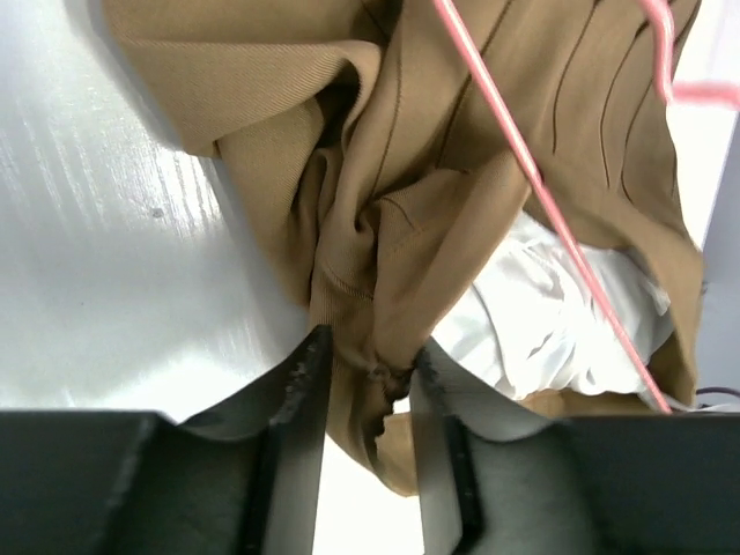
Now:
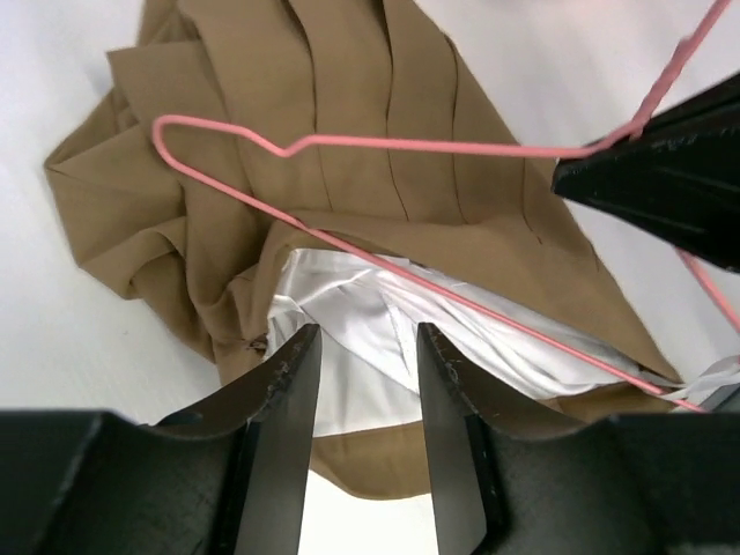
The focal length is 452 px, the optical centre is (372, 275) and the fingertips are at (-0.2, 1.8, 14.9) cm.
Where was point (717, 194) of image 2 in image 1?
out of view
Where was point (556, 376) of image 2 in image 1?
[594, 377]
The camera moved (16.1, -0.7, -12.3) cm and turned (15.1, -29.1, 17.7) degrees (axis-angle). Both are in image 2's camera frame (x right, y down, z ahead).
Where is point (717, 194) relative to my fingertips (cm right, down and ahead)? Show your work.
In image 1: out of view, so can't triangulate
Depth ≈ 18.6 cm
Right of the camera ≈ 14.5 cm
Down from the camera ≈ -3.3 cm
From the fingertips = (right, down, depth) - fingertips = (14.5, -3.3, 18.6) - (-0.2, 1.8, 14.9) = (14.7, -5.1, 3.7) cm
If I closed now, would that point be between the fingertips? no
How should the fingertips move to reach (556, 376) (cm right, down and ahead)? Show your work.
In image 1: (594, 377)
Lens distortion: small
With the camera's turn undone = (594, 377) rotated by (-15.1, 29.1, -17.7) degrees = (1160, 441)
Disparity in x = 1160 - 556 = 604 px
Pixels from centre = 1160 - 372 = 788 px
Depth = (focal length * move right - pixels from centre * move ahead) / disparity = (452 * 16.1 - 788 * (-12.3)) / 604 = (7277.2 - (-9692.4)) / 604 = 16969.6 / 604 = 28.1 cm
Right of the camera ≈ 11.6 cm
Down from the camera ≈ 6.4 cm
From the fingertips = (right, down, depth) - fingertips = (11.6, 6.4, 28.1) - (-0.2, 1.8, 14.9) = (11.8, 4.6, 13.2) cm
If I closed now, would that point be between the fingertips? no
